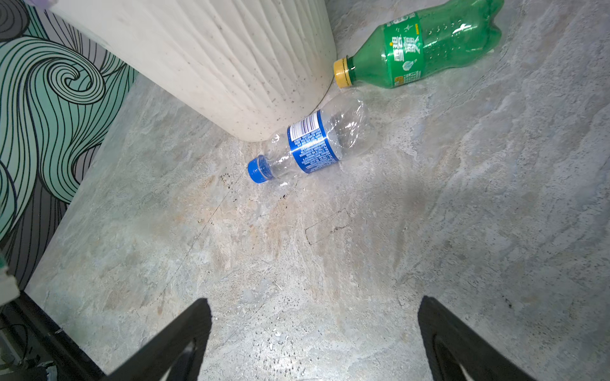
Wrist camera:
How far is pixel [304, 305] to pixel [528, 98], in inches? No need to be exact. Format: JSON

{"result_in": 11}

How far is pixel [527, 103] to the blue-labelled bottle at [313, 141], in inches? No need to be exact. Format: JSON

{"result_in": 8}

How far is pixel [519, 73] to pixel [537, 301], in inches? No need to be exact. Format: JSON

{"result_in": 8}

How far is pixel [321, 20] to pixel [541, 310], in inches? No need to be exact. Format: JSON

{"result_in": 13}

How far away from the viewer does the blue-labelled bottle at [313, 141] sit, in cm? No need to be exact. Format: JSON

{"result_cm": 22}

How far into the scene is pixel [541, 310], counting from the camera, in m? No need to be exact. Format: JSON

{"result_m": 0.16}

